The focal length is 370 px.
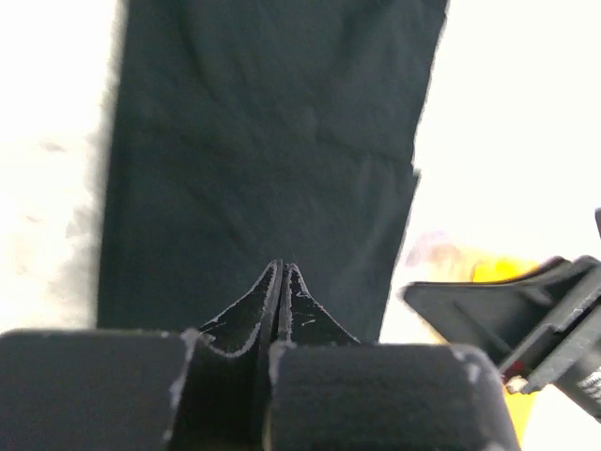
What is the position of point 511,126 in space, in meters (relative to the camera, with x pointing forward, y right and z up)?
(0.485, 0.283, 0.135)

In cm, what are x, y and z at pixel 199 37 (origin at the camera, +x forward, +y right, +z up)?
(20.2, -5.5, 10.6)

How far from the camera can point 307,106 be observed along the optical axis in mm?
263

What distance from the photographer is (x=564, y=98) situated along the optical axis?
0.587 meters

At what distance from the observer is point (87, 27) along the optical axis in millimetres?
174

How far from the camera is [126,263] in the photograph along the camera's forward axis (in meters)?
0.204

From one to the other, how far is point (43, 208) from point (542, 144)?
651 mm

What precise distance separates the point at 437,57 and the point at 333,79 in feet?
0.470

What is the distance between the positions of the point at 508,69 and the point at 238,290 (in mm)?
429

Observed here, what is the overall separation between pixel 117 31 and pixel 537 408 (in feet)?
2.695

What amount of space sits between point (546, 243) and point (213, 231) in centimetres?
65.4

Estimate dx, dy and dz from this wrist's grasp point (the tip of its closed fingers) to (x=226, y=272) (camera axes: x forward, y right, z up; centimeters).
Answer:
(9.5, -4.2, -1.2)

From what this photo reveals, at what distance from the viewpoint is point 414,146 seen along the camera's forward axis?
351mm

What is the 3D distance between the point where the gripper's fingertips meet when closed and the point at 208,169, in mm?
103

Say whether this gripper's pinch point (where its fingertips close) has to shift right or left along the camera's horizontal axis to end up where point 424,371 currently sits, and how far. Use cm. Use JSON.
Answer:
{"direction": "right", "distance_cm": 1.7}

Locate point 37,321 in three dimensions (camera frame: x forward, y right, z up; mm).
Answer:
(188, -135, -48)

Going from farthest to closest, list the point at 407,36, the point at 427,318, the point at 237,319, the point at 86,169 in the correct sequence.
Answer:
the point at 407,36 → the point at 427,318 → the point at 86,169 → the point at 237,319

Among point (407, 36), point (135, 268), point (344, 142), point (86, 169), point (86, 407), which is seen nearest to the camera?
point (86, 407)

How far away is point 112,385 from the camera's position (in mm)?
31

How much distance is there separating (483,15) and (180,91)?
351 millimetres

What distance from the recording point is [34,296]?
0.605 ft

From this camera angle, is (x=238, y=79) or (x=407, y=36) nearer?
(x=238, y=79)

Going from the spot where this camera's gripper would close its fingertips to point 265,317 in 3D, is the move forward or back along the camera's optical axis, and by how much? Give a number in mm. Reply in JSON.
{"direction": "back", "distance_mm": 60}

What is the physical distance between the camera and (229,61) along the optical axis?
0.217 metres

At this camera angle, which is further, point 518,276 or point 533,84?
point 533,84

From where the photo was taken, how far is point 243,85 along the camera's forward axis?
0.226m

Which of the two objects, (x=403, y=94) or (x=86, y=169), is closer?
(x=86, y=169)
